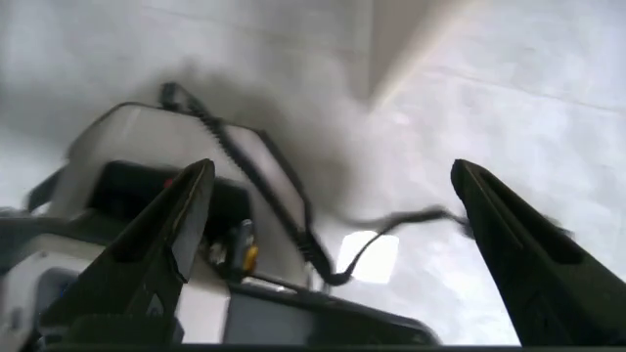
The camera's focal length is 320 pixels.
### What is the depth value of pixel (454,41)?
69.8 centimeters

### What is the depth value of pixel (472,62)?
70.0 centimeters

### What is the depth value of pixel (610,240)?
66.3 centimeters

